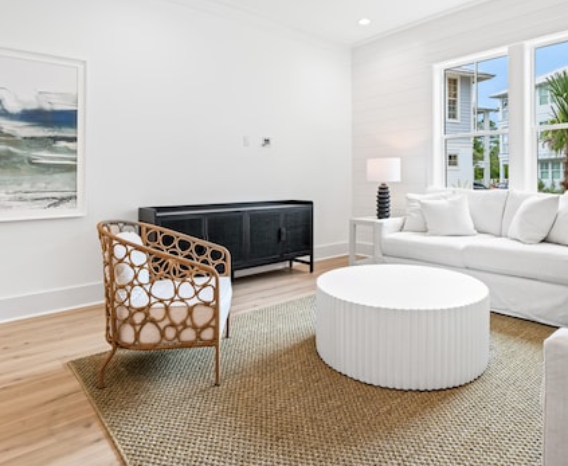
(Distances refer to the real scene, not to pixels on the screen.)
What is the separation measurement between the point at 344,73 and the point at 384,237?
8.11 ft

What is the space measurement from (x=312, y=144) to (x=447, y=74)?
1.75 meters

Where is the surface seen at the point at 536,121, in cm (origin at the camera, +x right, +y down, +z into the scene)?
(241, -106, 374)

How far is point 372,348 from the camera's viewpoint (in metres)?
2.16

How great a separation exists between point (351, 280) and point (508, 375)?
980 mm

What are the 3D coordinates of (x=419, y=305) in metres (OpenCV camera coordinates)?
(0.69, 0.36, 2.13)

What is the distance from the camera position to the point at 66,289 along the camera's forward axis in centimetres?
358

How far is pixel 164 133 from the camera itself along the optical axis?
12.9ft

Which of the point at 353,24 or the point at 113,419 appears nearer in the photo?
the point at 113,419

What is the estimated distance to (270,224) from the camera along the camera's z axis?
4260 mm

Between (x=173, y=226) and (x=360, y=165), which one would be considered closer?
(x=173, y=226)

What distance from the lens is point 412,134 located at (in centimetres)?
471

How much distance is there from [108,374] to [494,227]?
3204mm

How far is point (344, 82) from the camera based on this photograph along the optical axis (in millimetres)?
5298

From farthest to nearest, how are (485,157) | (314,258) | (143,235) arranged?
1. (314,258)
2. (485,157)
3. (143,235)

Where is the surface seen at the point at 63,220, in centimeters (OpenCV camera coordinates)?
(-172, -12, 352)

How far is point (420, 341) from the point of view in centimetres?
207

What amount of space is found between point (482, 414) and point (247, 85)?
3.69m

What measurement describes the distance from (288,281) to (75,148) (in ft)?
7.25

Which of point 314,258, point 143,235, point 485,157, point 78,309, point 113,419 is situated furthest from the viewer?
point 314,258

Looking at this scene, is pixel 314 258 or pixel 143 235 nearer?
pixel 143 235

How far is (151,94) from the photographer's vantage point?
12.5ft

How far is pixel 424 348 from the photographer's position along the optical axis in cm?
207
